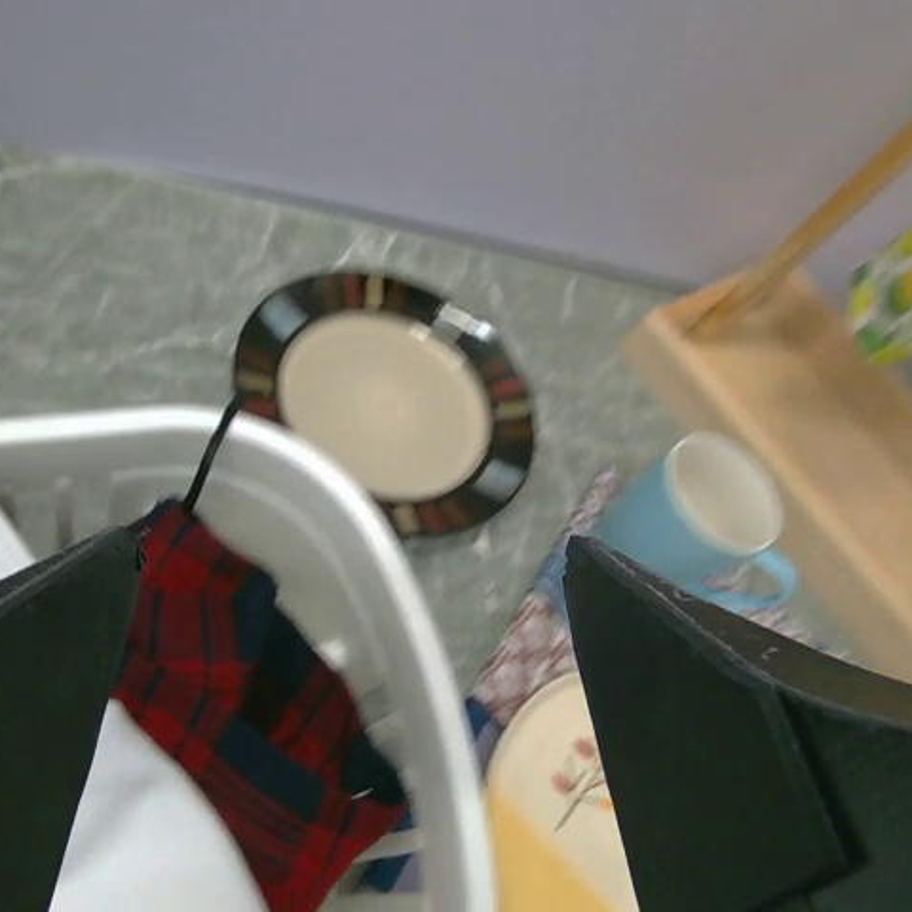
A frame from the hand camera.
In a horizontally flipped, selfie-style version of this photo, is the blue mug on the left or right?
left
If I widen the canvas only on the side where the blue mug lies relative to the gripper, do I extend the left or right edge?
right
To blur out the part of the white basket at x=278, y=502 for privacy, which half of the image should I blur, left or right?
left
